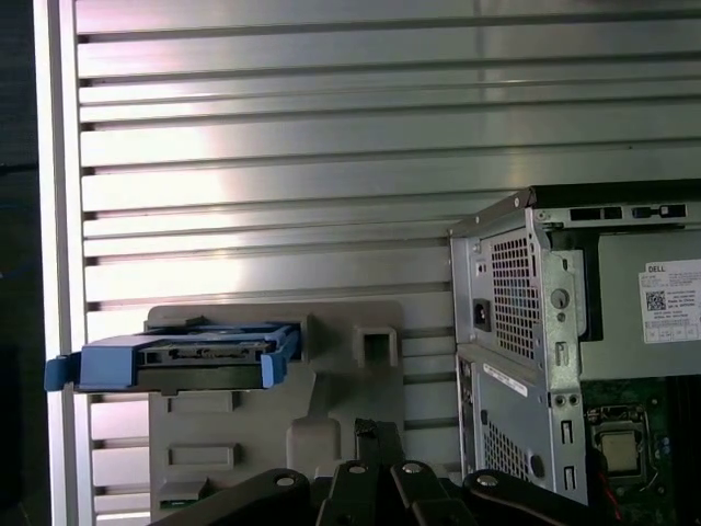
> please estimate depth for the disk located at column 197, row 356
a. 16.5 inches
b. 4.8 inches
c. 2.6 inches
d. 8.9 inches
d. 8.9 inches
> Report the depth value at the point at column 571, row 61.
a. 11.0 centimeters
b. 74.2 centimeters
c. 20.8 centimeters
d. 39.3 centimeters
d. 39.3 centimeters
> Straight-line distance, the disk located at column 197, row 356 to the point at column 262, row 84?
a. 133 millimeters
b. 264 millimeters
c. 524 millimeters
b. 264 millimeters
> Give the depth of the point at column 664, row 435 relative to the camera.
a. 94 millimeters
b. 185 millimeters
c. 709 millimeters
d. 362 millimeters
d. 362 millimeters
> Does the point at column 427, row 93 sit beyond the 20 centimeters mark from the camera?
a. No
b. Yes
b. Yes
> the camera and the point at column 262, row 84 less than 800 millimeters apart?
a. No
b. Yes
b. Yes
